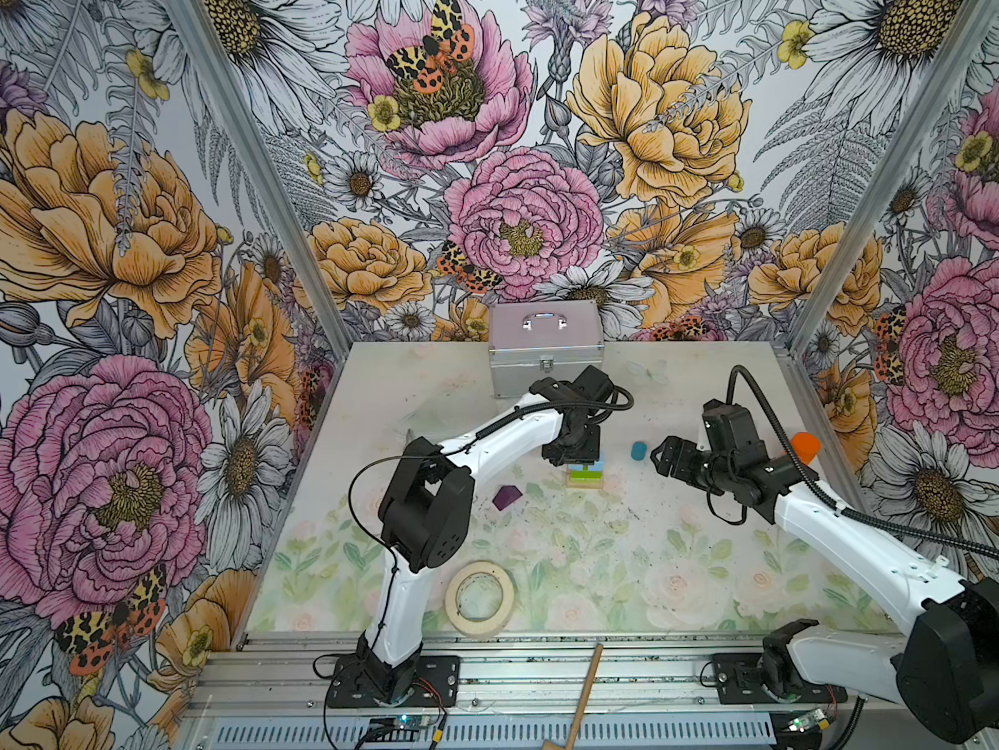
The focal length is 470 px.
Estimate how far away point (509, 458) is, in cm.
60.1
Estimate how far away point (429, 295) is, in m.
1.15
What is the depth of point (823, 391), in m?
1.18
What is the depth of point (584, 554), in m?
0.89
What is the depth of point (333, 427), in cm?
106.3
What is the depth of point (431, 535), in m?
0.52
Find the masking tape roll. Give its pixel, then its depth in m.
(467, 626), 0.777 m
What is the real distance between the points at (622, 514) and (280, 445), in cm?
71.2
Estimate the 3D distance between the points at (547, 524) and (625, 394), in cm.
30.9
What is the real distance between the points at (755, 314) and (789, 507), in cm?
77.0
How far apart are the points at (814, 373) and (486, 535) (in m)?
0.92
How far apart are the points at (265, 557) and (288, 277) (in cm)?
56.9
